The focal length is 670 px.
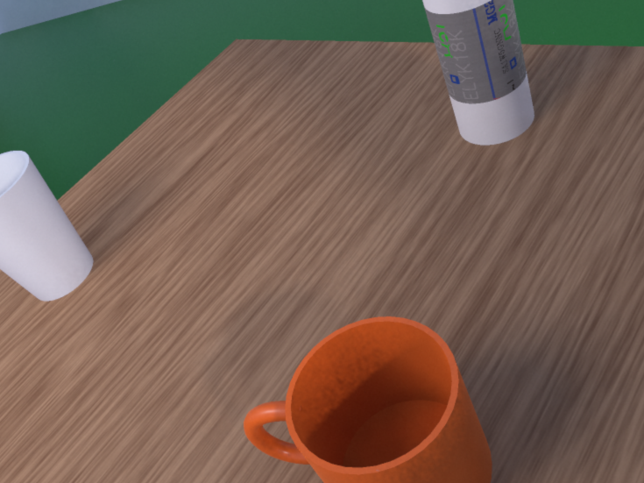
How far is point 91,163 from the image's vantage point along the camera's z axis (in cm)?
254.6

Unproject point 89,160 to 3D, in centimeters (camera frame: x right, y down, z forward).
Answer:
(-89.3, -31.0, 256.7)

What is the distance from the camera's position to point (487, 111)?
19.88 inches

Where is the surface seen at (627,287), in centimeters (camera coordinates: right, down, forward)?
(17.8, 2.6, 39.1)

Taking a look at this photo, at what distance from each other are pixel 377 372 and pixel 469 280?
0.107m

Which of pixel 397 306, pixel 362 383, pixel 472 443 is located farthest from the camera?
pixel 397 306

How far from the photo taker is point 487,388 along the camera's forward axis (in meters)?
0.377

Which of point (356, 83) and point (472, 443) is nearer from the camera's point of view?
point (472, 443)

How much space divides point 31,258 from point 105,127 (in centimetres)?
232.1

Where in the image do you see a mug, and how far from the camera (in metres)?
[380, 416], 0.384 metres

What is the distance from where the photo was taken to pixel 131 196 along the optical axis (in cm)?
67.2

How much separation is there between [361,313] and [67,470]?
0.730 ft

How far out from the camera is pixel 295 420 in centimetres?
32.0

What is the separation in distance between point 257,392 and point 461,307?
14.2cm

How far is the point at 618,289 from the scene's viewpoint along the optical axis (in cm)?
39.2

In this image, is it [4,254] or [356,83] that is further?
[356,83]

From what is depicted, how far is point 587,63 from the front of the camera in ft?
1.823

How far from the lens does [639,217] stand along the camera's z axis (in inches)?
16.66

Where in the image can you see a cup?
(24, 227)
